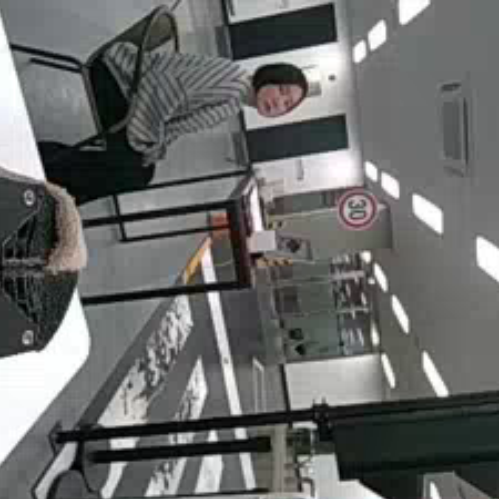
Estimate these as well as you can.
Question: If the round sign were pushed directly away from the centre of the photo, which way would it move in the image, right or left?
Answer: right

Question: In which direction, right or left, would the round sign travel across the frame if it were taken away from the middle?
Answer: right

